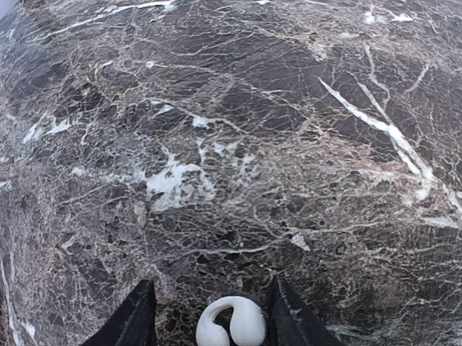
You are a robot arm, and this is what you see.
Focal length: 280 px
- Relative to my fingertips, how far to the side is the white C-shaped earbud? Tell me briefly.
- Something like 0.013 m right.
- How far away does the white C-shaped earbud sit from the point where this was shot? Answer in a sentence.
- That's 0.084 m.
